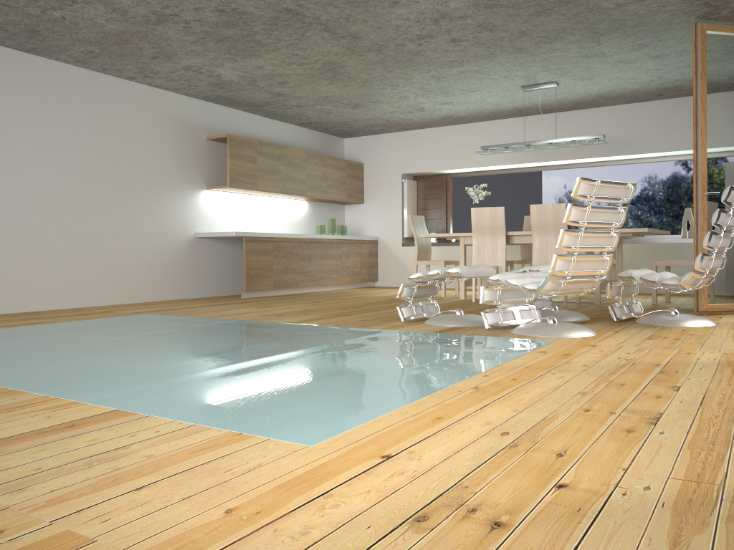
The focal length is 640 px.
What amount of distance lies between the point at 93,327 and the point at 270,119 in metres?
5.01

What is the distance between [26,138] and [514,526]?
614cm

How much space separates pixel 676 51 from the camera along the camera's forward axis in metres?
6.10

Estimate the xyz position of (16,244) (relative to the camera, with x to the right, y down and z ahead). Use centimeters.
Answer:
(-326, -11, 591)

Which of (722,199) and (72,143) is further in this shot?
(72,143)

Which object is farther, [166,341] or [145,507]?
[166,341]

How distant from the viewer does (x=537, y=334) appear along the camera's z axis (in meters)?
3.99

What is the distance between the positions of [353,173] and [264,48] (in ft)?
14.1

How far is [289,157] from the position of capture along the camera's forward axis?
28.7 feet

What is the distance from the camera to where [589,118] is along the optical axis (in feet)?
27.8

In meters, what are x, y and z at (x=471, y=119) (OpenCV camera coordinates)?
(1.49, -1.96, 9.10)

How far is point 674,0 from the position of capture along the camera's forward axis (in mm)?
4847

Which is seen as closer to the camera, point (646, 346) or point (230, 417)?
point (230, 417)

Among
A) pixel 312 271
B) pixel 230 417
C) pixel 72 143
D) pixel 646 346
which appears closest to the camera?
pixel 230 417

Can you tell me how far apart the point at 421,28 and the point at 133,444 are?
4.54 meters

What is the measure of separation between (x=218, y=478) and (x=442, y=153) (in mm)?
8510

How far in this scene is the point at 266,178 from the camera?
8319mm

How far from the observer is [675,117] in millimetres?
7929

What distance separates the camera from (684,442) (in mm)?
1759

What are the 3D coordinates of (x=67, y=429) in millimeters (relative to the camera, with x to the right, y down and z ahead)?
(-910, 527, 1931)

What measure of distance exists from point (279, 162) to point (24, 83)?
331 cm

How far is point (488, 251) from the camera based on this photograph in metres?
6.81

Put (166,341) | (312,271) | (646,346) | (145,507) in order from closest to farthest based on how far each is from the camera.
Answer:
(145,507), (646,346), (166,341), (312,271)
